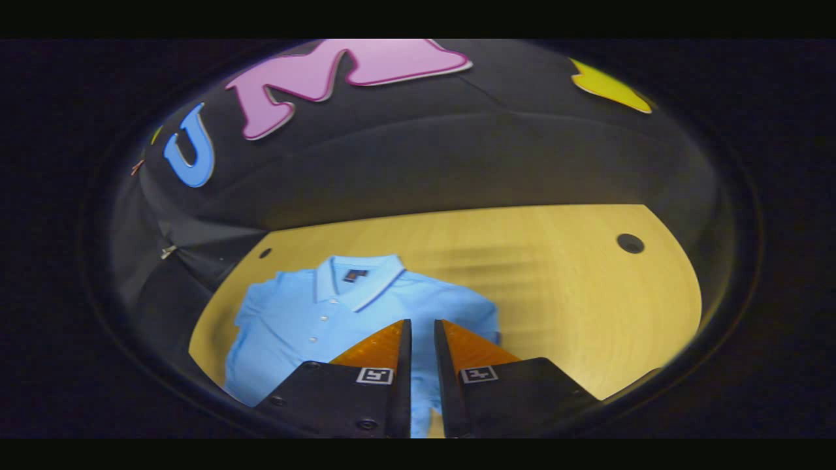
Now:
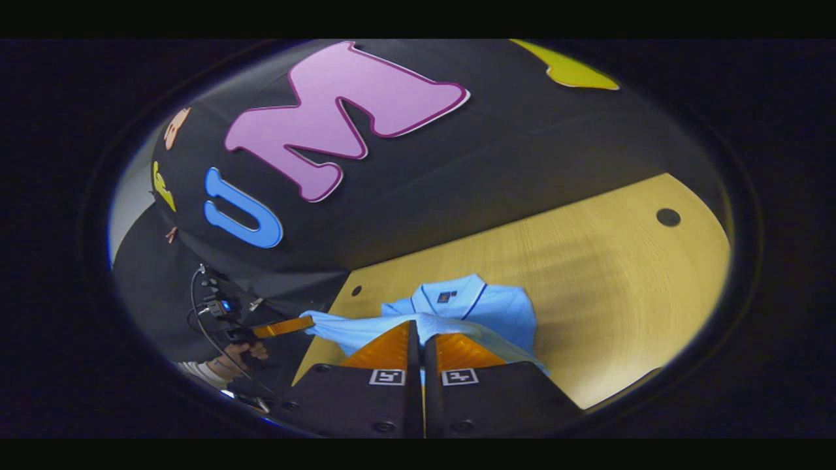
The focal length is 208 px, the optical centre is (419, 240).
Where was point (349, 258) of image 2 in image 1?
[267, 215]
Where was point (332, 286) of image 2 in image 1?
[245, 244]
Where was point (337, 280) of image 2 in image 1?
[252, 239]
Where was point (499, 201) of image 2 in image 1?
[445, 184]
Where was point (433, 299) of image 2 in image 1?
[339, 276]
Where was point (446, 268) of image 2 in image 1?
[361, 244]
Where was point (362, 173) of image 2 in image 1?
[309, 115]
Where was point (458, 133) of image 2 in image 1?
[430, 95]
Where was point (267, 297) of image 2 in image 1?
[181, 246]
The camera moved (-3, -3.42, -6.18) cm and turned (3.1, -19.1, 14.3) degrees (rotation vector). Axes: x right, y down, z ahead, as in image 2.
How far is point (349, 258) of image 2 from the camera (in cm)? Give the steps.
Match in image 1: (267, 215)
Lens distortion: too large to triangulate
Estimated depth ~ 69.6 cm
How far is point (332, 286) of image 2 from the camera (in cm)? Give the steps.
Match in image 1: (245, 244)
Lens distortion: too large to triangulate
Estimated depth ~ 82.8 cm
